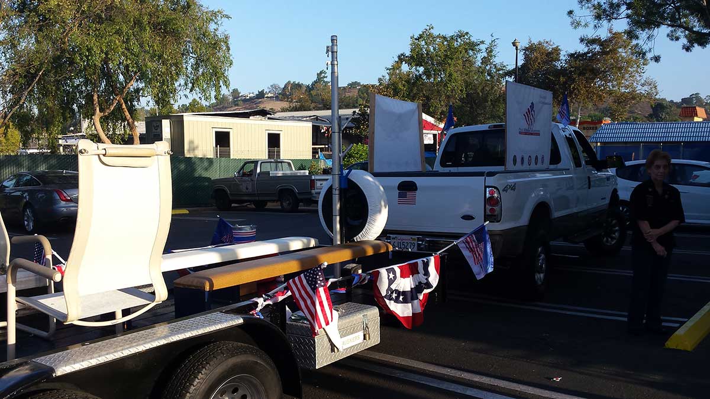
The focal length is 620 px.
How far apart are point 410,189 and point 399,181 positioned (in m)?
0.18

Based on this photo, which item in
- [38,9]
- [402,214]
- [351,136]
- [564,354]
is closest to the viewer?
[564,354]

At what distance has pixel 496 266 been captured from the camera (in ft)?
28.6

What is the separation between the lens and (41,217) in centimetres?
1448

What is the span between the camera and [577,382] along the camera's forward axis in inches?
195

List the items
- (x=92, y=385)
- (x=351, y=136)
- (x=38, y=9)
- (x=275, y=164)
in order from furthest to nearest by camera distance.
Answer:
(x=351, y=136)
(x=275, y=164)
(x=38, y=9)
(x=92, y=385)

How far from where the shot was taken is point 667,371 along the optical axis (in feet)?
16.9

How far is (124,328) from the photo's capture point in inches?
160

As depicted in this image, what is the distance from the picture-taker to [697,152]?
2809 cm

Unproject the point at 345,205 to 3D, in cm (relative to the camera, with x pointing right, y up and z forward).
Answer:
(-10, -6, 666)

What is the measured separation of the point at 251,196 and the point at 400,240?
15.1m

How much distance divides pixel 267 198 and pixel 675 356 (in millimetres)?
17114

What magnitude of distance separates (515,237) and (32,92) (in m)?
19.2

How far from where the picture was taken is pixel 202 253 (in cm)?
499

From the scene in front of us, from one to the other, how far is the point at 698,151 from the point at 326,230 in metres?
26.3

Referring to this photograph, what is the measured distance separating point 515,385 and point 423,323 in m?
1.88

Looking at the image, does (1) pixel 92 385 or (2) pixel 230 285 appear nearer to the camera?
(1) pixel 92 385

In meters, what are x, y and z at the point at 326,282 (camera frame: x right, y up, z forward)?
(-0.21, -0.62, 4.64)

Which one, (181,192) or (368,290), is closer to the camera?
(368,290)

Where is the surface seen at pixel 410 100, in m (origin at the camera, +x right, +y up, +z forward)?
(3.04, 5.47, 34.31)

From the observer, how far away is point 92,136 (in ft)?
82.7

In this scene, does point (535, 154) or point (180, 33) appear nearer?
point (535, 154)

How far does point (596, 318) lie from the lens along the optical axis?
684cm
